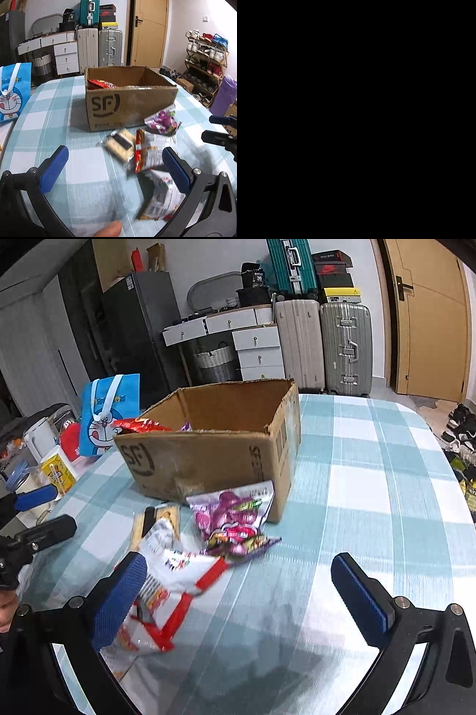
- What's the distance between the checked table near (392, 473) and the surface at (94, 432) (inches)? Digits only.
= 29.7
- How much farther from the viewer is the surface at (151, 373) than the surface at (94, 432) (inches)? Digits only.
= 52.7
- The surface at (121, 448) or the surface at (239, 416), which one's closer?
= surface at (121, 448)
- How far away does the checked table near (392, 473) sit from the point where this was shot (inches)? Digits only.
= 9.9
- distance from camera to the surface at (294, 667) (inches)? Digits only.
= 4.7
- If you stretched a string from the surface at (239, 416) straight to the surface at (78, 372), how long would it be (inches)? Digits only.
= 127.2
